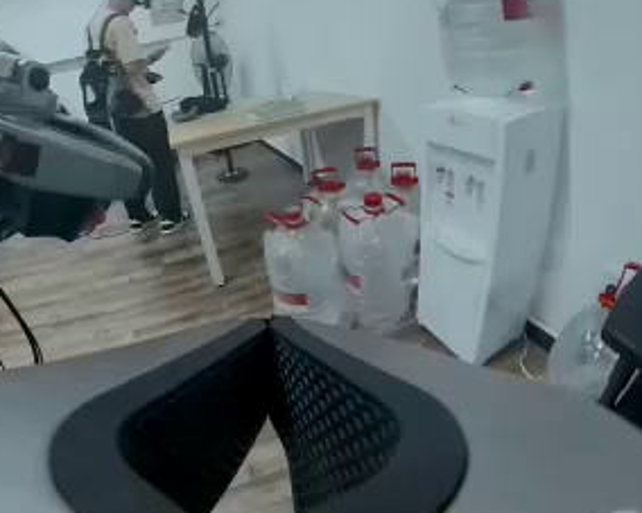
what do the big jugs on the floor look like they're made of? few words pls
Clear plastic
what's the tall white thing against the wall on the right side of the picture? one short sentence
It's a water dispenser.
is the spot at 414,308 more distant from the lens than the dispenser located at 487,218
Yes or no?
Yes.
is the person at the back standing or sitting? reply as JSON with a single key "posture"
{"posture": "standing"}
